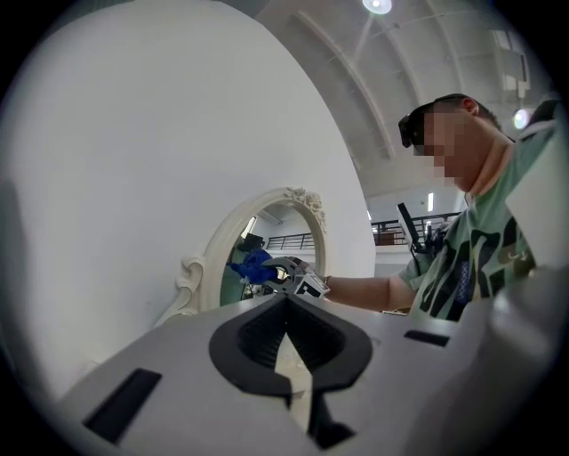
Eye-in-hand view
Which of the point at (251,265) and point (172,280) is at the greater distance from the camera? Reply in plain English. Answer: Comparing point (172,280) and the point at (251,265), the more distant object is the point at (251,265).
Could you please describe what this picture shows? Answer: A fisheye view over a black gripper shows a person in a patterned green shirt reaching toward an ornate cream-framed mirror by a white wall.
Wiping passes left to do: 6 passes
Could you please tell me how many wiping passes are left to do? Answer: There are 6 passes left to do.
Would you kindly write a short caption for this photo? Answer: A person reaches out beside an ornate mirror, seen from a gripper's camera.
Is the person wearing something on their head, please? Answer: Yes, a dark head-mounted item.
